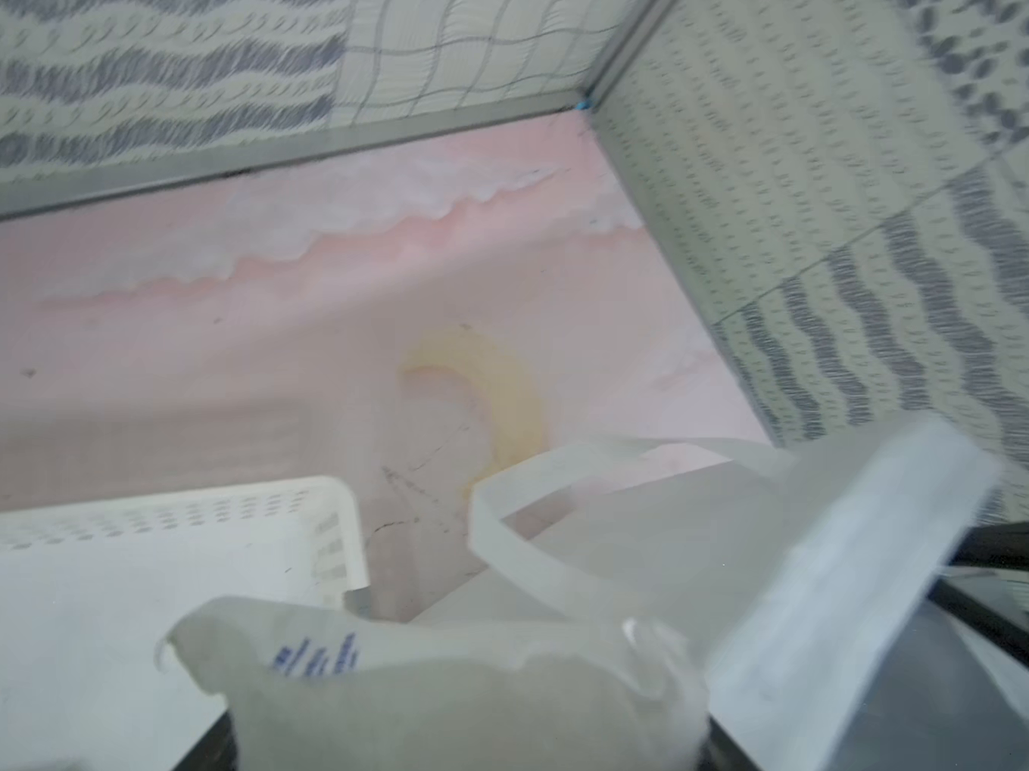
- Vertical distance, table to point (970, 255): 219 mm
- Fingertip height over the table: 298 mm
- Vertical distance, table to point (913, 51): 262 mm
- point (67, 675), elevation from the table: 0 mm
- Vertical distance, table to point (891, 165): 208 mm
